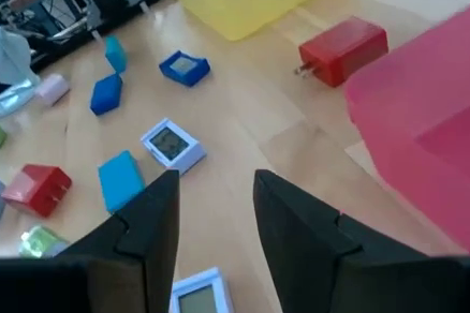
(1) In pixel coordinates where y counts downward from the top row, which of the red block at (33, 193) or the red plug adapter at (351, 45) has the smaller y value?
Solution: The red plug adapter.
(2) Spin the picture half a turn in its own plane. Which side of the red block at (33, 193) is the blue block at (121, 181) on then, right or left?
Solution: Left.
(3) To shift a digital zoom from framing the blue block at (121, 181) to framing the red plug adapter, which horizontal direction must the view pan in the image, right or left?
Solution: Right.
(4) Which of the red block at (33, 193) or the digital display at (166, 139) could be slid right, as the camera sees it, without getting any closer to the other?
Solution: The digital display.
(5) A caption banner slides in from one edge of the photo. From which edge, top or bottom, must it come to cover the red plug adapter before the red block at (33, 193)?
Solution: Top.
(6) Suppose a caption reads 'the red plug adapter appears on the right side of the digital display'. Is the caption in error?
Solution: No.
